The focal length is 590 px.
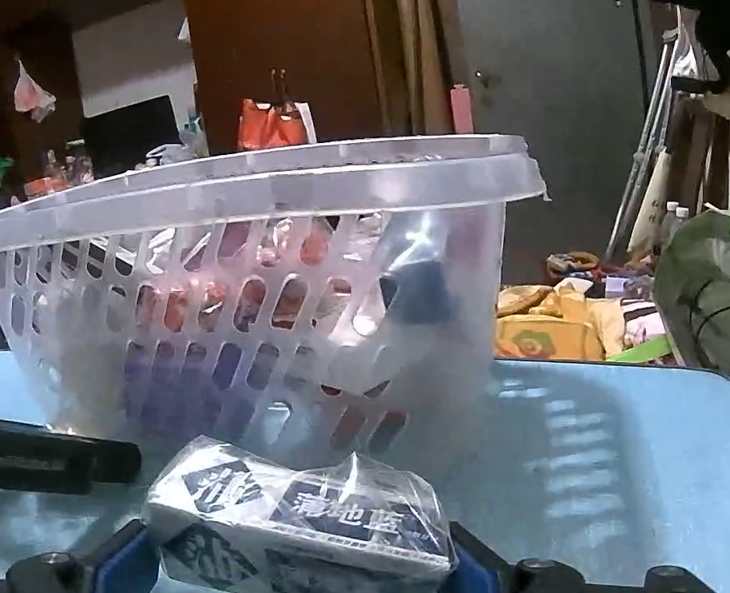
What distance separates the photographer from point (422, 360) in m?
0.20

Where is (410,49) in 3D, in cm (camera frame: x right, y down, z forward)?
(21.7, -110.1, 248.5)

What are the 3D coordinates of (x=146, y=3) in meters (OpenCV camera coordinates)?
(-1.122, -1.648, 2.829)

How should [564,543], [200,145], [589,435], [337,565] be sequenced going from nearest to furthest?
1. [337,565]
2. [564,543]
3. [589,435]
4. [200,145]

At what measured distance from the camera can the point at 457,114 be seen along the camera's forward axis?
8.479 ft

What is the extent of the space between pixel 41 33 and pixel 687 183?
10.555 feet

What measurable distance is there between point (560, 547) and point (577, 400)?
0.387 ft

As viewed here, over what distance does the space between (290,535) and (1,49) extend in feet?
11.39

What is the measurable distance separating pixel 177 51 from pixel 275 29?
92.5 centimetres

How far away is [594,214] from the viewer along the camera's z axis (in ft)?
8.17

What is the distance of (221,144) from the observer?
2509 mm

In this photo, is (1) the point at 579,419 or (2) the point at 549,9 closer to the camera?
(1) the point at 579,419

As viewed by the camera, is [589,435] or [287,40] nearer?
[589,435]

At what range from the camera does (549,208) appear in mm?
2533

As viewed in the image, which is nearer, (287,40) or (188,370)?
(188,370)

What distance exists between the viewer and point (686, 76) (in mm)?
1096

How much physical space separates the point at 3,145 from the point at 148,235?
333.1cm

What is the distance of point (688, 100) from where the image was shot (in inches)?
53.98

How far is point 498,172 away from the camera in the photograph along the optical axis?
174 mm

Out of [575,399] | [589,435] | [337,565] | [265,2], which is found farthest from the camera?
[265,2]

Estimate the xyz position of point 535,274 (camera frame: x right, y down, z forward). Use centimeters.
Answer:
(76.4, -11.4, 260.8)

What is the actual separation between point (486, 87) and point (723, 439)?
95.34 inches

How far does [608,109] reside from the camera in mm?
2348
